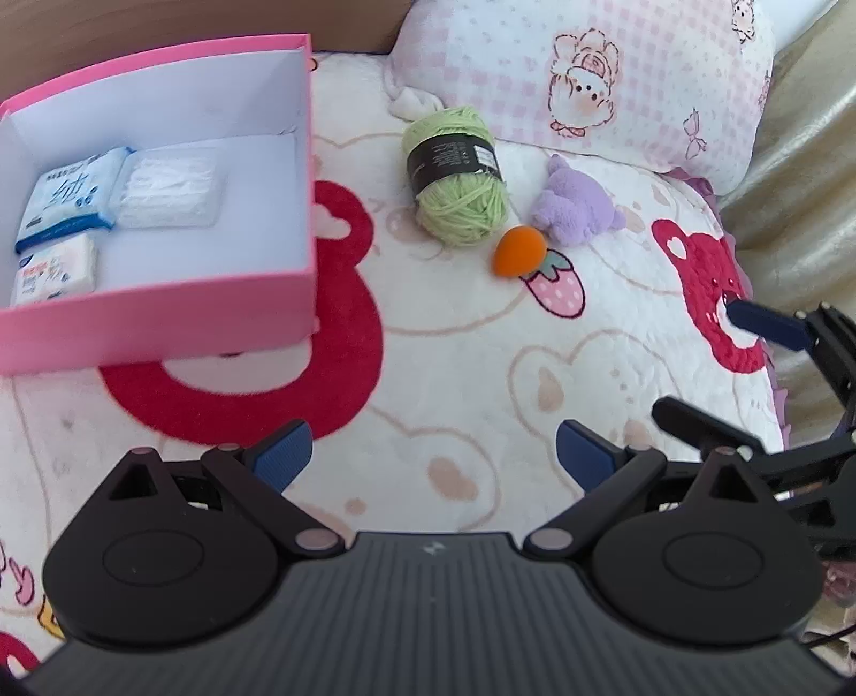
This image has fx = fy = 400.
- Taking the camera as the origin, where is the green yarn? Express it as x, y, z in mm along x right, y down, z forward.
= (21, -87, 276)
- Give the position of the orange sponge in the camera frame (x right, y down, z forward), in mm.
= (73, -66, 317)
